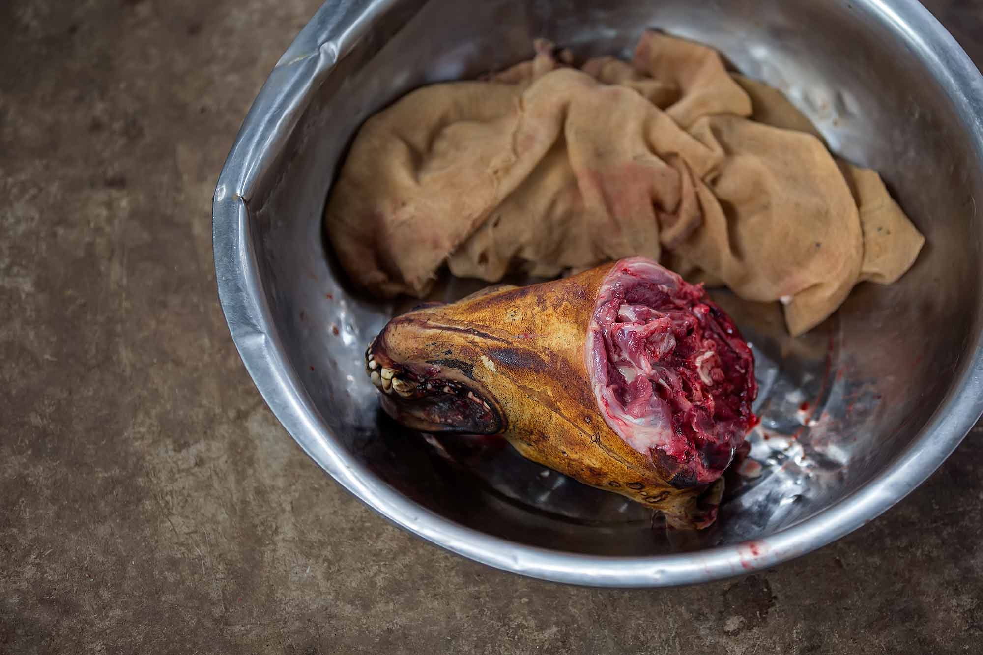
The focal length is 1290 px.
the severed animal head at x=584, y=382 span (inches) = 7.3
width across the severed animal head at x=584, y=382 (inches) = 4.0
